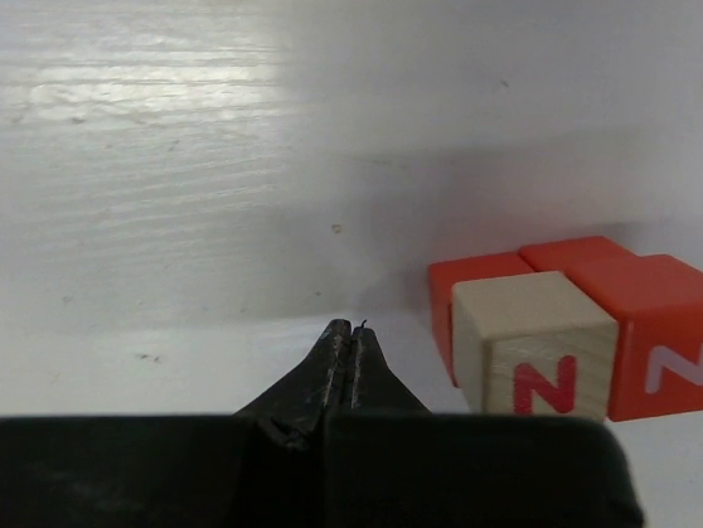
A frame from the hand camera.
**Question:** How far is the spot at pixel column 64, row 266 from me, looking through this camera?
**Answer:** 6.0 in

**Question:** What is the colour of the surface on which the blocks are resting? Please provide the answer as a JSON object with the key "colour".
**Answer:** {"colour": "white"}

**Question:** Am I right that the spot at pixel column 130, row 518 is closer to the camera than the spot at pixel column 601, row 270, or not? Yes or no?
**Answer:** Yes

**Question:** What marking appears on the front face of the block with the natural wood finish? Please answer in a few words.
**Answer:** A red letter N.

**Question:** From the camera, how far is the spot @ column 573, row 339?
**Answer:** 4.1 in

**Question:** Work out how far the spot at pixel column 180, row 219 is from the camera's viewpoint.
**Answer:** 5.9 in

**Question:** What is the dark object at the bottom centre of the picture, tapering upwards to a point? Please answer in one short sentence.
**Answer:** It is a black gripper with its fingertips closed together.

